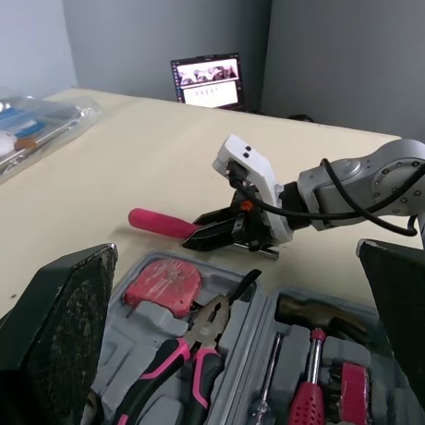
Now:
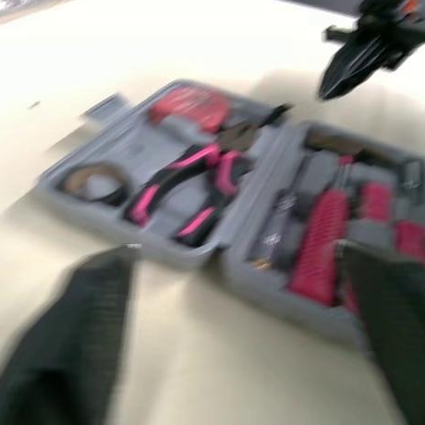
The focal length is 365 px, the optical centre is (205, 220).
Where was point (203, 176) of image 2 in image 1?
[176, 376]
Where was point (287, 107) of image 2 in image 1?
[255, 275]
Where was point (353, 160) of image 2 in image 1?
[324, 335]
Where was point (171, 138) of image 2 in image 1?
[144, 328]
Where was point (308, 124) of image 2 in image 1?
[277, 290]
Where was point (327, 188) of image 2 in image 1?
[300, 382]
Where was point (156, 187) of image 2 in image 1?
[126, 417]
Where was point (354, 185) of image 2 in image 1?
[327, 367]
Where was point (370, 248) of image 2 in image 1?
on the gripper
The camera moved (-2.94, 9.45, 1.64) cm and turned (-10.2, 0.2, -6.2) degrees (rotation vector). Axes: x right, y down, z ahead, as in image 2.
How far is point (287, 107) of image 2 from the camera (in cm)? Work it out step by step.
Match in image 1: (255, 275)
Lens distortion: small
With the camera's turn undone = (255, 275) rotated by (10.2, -0.2, 6.2) degrees = (250, 215)
Disparity in y = 215 - 107 = 108 px
Pixels from centre = 215 - 220 = -5 px
Depth = (focal length * move down - pixels from centre * move ahead) / disparity = (365 * 9.45 - (-5) * 1.64) / 108 = (3449.25 - (-8.2)) / 108 = 3457.45 / 108 = 32.0 cm
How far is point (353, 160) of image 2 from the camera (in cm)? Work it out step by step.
Match in image 1: (324, 335)
Lens distortion: small
With the camera's turn undone = (324, 335) rotated by (10.2, -0.2, 6.2) degrees = (309, 278)
Disparity in y = 278 - 160 = 118 px
Pixels from centre = 278 - 220 = 58 px
Depth = (focal length * move down - pixels from centre * move ahead) / disparity = (365 * 9.45 - 58 * 1.64) / 118 = (3449.25 - 95.12) / 118 = 3354.13 / 118 = 28.4 cm
